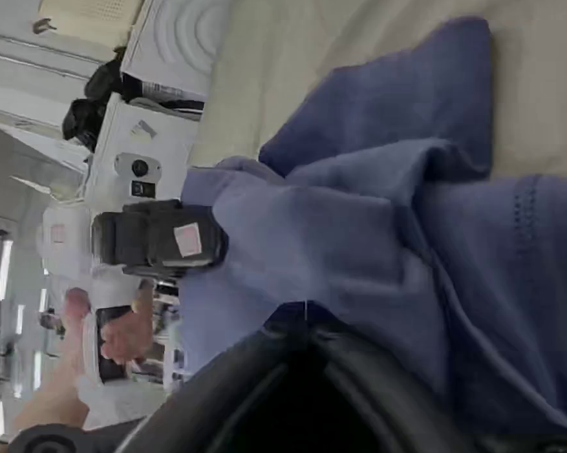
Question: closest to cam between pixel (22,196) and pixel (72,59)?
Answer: Pixel (72,59) is closest.

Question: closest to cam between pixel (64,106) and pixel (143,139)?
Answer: Pixel (143,139) is closest.

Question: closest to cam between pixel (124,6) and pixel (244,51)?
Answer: Pixel (244,51) is closest.

